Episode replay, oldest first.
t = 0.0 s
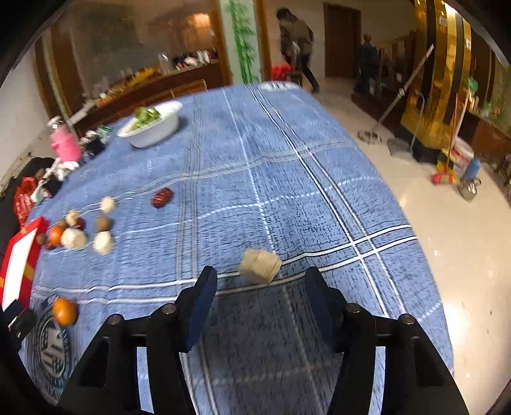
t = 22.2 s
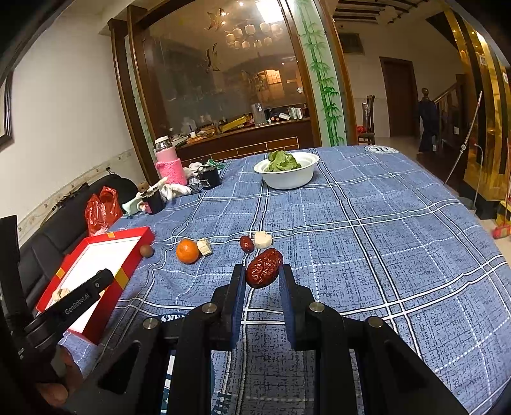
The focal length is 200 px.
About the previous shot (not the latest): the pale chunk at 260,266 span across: 1.1 in
